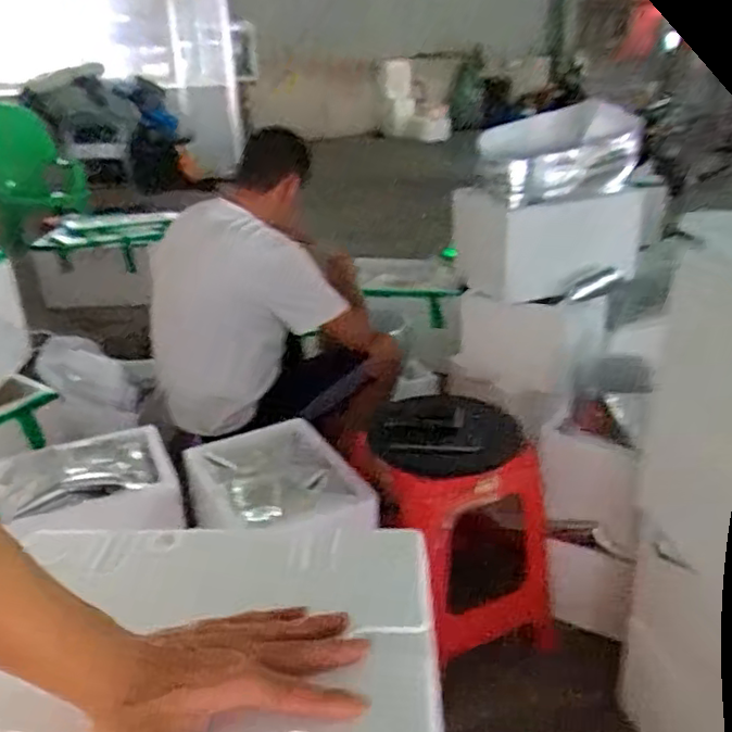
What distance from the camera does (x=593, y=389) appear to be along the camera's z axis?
133.8 centimetres

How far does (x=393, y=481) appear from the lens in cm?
125.5

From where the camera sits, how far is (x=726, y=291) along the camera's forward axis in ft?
3.635

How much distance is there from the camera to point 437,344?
185.0 cm

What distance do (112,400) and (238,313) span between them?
0.531 meters

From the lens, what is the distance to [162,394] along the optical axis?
6.692 feet

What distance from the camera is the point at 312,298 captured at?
1742mm

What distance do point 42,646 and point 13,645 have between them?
14 millimetres

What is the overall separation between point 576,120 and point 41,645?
65.30 inches

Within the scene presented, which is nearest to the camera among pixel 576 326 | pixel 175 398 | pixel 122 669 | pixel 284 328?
pixel 122 669

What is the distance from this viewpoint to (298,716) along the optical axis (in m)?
0.413

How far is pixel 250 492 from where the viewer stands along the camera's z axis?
1229 mm

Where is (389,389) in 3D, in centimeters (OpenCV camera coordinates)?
(6.3, 6.3, 184.7)

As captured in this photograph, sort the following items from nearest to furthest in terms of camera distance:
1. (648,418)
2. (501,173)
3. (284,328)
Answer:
(648,418) < (501,173) < (284,328)

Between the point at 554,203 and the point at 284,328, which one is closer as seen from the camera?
the point at 554,203

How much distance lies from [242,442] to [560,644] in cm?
80.6

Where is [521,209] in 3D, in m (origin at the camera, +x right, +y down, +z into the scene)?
(0.340, -0.343, 1.491)

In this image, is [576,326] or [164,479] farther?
[576,326]

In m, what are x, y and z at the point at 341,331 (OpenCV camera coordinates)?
(-0.063, -0.088, 1.765)

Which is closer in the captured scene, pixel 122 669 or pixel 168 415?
pixel 122 669

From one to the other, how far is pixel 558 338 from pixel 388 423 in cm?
58.1

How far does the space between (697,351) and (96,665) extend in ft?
3.673

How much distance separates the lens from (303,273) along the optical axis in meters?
1.715
